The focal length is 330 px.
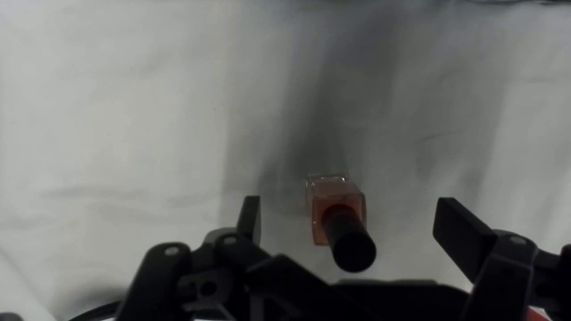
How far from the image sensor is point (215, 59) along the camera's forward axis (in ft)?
0.64

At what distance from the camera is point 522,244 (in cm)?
11.3

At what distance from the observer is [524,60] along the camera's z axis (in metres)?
0.19

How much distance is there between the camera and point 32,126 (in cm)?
20.0

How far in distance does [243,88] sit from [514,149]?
168 mm

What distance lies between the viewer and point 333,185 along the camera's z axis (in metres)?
0.18

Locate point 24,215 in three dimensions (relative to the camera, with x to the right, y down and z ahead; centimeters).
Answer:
(-16.6, 3.4, 20.8)

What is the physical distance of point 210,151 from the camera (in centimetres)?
20.2

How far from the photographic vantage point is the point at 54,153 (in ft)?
0.66

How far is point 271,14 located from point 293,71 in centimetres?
3.4

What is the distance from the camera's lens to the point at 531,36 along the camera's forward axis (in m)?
0.19

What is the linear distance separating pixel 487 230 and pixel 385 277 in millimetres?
100

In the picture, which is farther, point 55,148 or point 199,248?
point 55,148

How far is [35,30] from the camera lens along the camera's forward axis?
0.19 m

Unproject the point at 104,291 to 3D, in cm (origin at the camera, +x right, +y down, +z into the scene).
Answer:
(-12.1, 8.6, 21.6)

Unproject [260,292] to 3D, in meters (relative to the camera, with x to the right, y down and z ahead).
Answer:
(-0.007, 0.036, 0.090)

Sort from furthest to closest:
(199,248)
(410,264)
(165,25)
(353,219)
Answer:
(410,264)
(165,25)
(353,219)
(199,248)

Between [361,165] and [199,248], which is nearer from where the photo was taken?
[199,248]

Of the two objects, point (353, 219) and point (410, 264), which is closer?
point (353, 219)

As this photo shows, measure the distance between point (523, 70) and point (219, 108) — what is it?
18.1 centimetres

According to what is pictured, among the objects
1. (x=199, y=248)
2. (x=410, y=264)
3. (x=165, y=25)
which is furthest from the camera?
(x=410, y=264)

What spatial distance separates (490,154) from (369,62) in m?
0.09

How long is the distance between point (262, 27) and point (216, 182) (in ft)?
0.32
